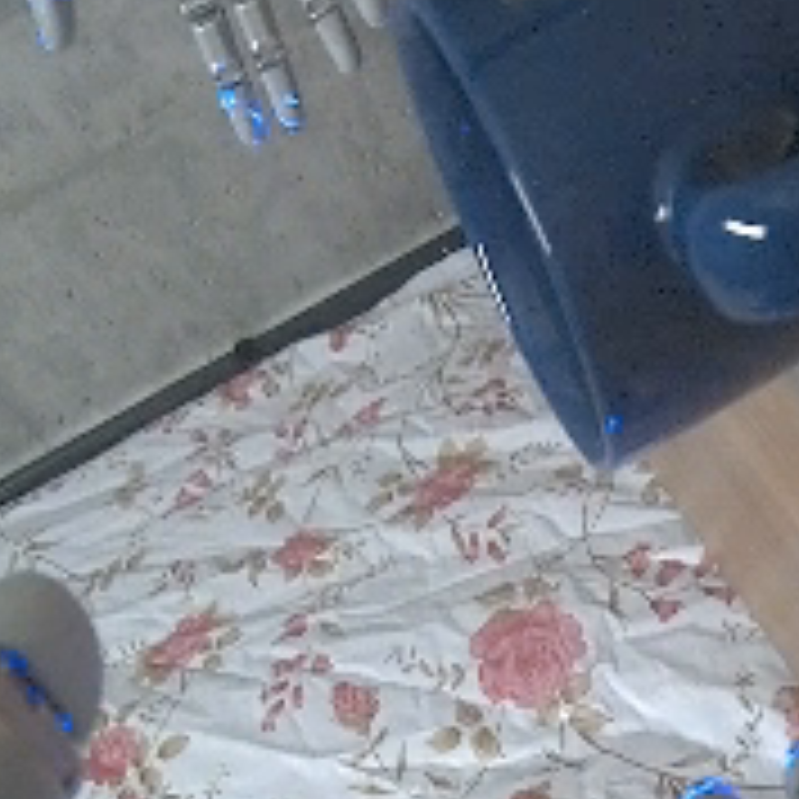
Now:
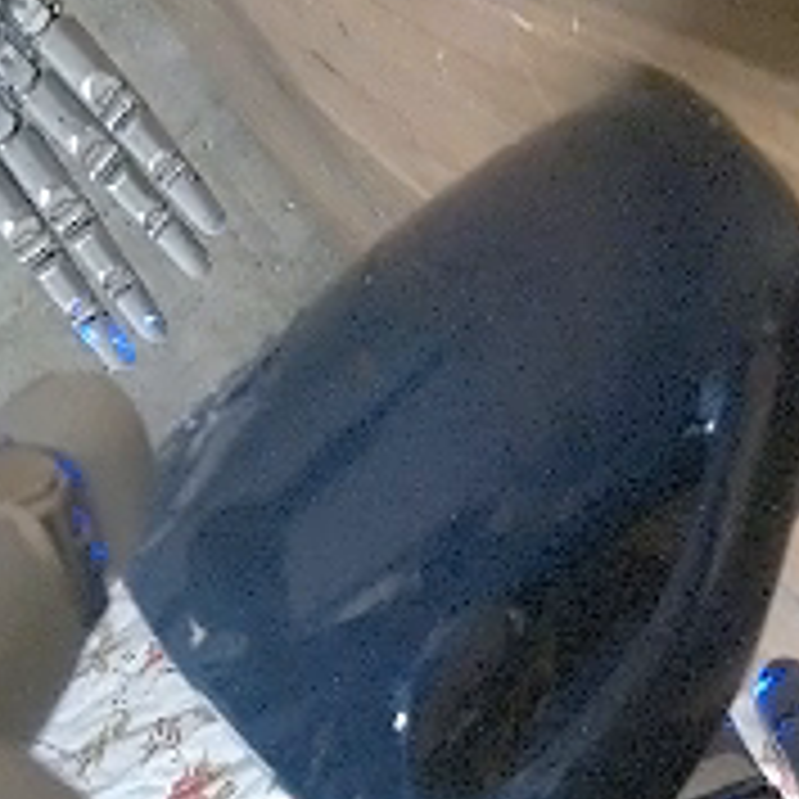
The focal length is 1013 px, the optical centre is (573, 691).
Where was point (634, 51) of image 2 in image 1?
out of view
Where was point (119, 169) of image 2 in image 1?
out of view
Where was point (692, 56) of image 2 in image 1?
out of view
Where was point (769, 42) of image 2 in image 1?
out of view
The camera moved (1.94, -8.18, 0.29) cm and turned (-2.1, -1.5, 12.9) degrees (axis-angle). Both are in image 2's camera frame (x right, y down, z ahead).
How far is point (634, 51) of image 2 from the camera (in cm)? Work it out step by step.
Match in image 1: out of view, so can't triangulate
Depth by eye ≈ 15.6 cm
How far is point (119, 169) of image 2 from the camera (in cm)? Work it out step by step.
Match in image 1: out of view, so can't triangulate
Depth by eye ≈ 45.4 cm
